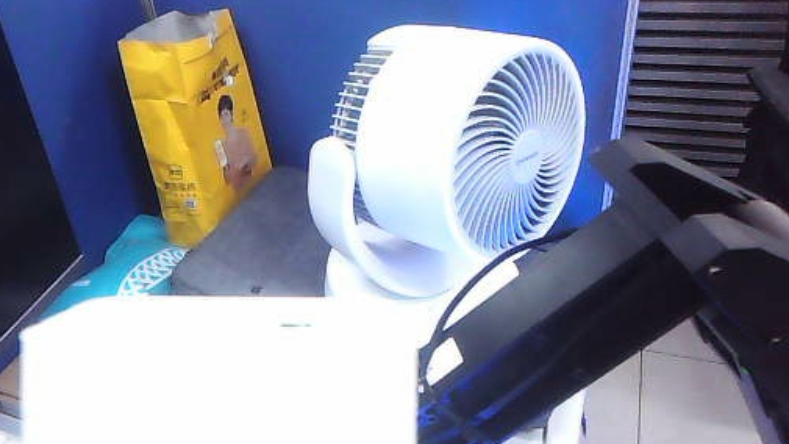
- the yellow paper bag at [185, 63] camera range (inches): 32
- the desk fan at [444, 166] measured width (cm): 24
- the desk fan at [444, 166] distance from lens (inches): 21
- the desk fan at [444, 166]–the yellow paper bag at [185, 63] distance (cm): 38
